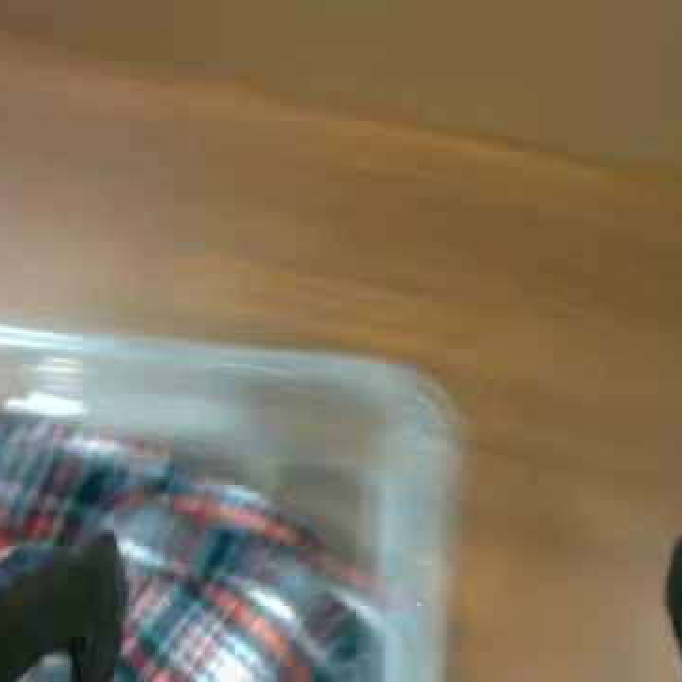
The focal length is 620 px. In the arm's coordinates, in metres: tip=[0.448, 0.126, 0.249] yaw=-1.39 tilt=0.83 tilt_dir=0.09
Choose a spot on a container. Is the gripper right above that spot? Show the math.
Container: pixel (323, 427)
Going straight down, the gripper lands at: (367, 585)
Error right in the picture ~ -0.029 m
Error up in the picture ~ 0.087 m
Picture right, in the arm's axes = (cos(yaw), sin(yaw)) = (cos(-1.39), sin(-1.39)) = (0.180, -0.984)
Picture up, in the arm's axes = (-sin(yaw), cos(yaw)) = (0.984, 0.180)
Move = error right * picture right + error up * picture up = -0.029 * (0.180, -0.984) + 0.087 * (0.984, 0.180) = (0.080, 0.044) m
New position = tip + move = (0.448, 0.126) + (0.080, 0.044) = (0.528, 0.170) m
Distance to move = sqrt(0.080**2 + 0.044**2) = 0.091 m
Lined up (within 0.02 m)? 0.091 >= 0.02, so no
